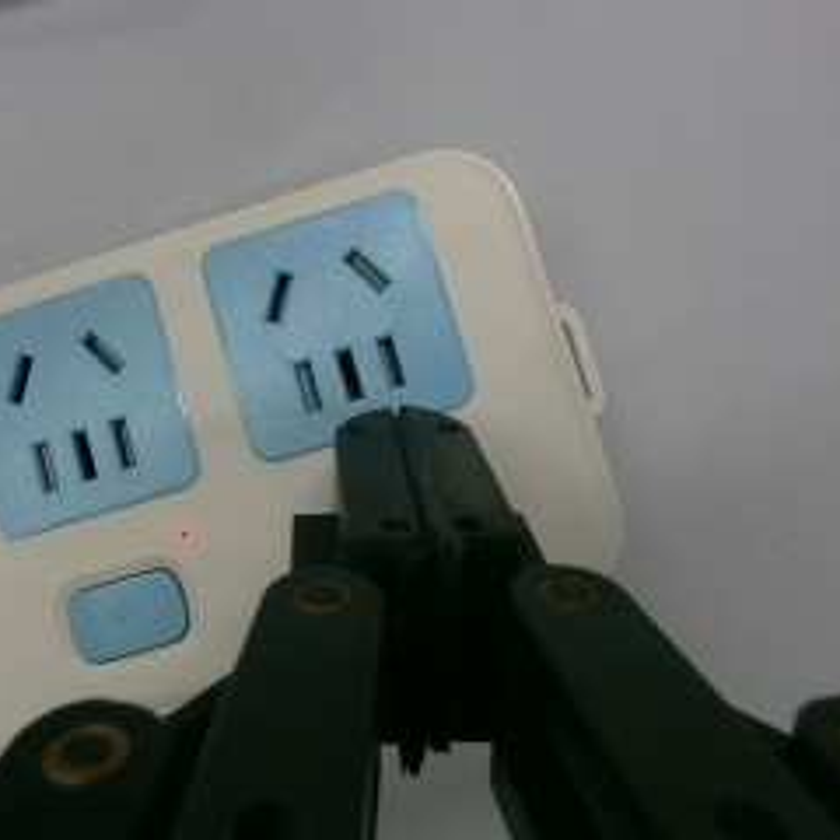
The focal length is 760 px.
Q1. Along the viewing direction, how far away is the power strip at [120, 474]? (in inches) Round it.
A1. 5 in

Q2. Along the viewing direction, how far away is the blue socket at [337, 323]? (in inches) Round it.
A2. 4 in

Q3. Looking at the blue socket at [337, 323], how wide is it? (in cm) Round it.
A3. 3 cm

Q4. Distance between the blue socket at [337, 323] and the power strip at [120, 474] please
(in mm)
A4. 40 mm

